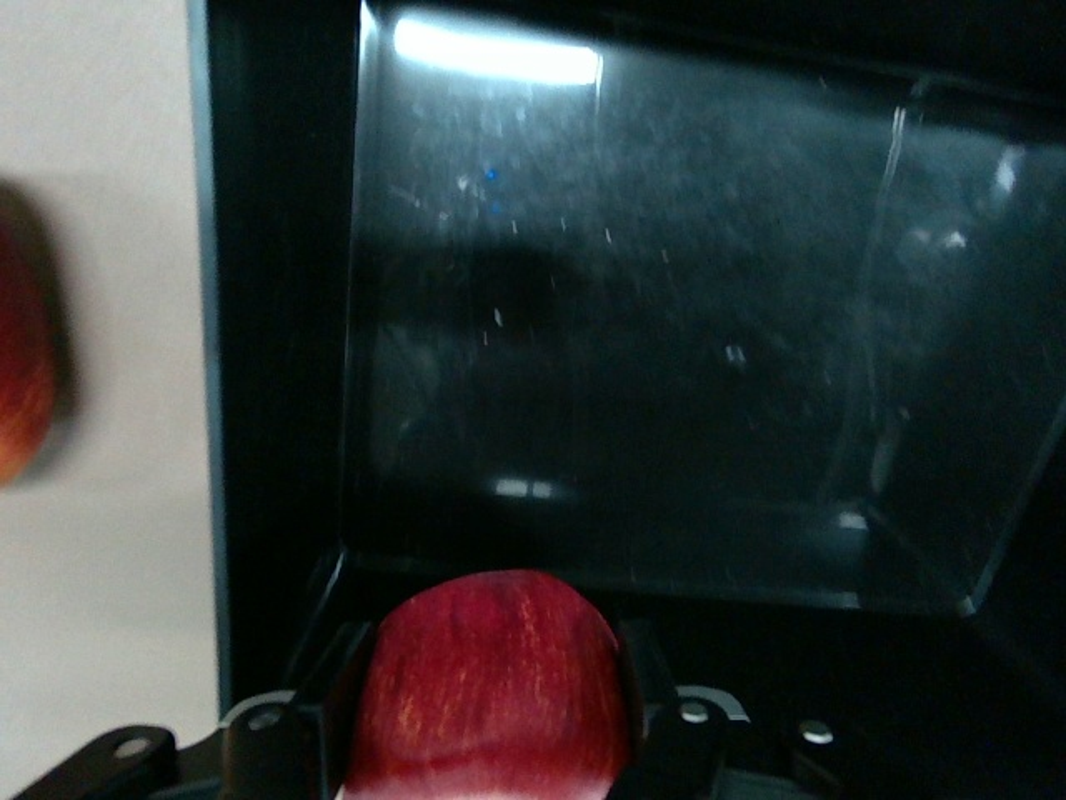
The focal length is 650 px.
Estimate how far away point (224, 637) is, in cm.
17.7
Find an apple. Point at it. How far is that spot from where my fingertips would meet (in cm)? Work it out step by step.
Where the fingertips would meet: at (497, 651), depth ≈ 16.4 cm
Apple: at (493, 699), depth ≈ 11.9 cm
Ahead = object depth − fingertip depth = 11.9 − 16.4 = -4.5 cm
Right of the fingertips ≈ 0.2 cm
Down from the fingertips ≈ -0.8 cm
Total distance = √(ahead² + right² + down²) = √((-4.5)² + 0.2² + (-0.8)²) = 4.6 cm
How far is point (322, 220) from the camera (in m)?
0.201
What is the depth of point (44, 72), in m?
0.207
